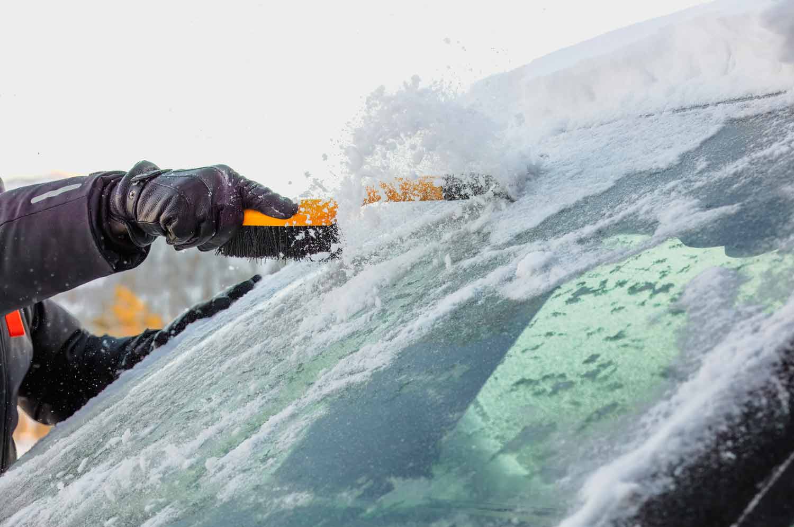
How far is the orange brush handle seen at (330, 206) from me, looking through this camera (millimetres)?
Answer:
1019 mm
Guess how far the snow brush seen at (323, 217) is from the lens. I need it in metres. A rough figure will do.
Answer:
1.02 m
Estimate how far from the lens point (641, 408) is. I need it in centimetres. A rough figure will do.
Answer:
57 cm
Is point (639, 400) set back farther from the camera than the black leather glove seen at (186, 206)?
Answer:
no
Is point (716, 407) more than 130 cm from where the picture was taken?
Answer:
no
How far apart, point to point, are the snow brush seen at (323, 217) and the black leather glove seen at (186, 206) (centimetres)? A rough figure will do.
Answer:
16 cm
